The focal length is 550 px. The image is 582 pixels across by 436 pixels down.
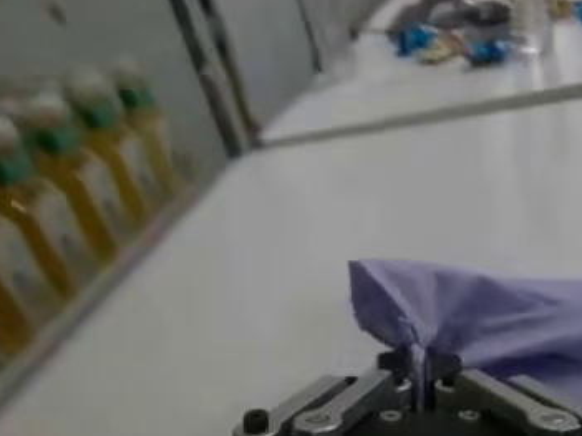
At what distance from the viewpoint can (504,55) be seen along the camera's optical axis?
77.6 centimetres

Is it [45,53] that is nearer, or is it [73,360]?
[73,360]

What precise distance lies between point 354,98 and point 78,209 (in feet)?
1.324

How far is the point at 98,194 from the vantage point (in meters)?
0.679

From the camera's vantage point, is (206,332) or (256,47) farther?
(256,47)

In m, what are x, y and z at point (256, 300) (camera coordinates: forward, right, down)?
(0.405, -0.023, 0.060)

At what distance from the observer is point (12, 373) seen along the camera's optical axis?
553mm

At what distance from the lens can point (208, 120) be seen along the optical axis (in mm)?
2040

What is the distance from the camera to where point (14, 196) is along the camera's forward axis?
592 millimetres

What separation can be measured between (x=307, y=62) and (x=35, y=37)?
7.092 ft

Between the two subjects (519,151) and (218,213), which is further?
(218,213)

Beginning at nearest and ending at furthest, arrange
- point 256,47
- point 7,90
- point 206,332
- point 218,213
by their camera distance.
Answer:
point 206,332 → point 218,213 → point 7,90 → point 256,47

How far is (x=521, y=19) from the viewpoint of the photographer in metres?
0.748

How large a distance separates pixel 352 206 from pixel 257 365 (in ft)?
0.647

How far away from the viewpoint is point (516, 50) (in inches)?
30.92

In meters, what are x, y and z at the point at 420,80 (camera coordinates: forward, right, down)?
(0.798, 0.193, -0.205)

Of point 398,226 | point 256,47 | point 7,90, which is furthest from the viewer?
point 256,47

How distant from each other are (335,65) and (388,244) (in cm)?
60.1

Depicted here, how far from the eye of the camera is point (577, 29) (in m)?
0.805

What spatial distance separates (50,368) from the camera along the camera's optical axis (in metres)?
0.409

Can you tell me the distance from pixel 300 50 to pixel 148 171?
2269mm

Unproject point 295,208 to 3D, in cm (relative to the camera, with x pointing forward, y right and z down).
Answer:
(52.8, 0.7, -0.9)

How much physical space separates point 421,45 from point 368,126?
1.071 ft
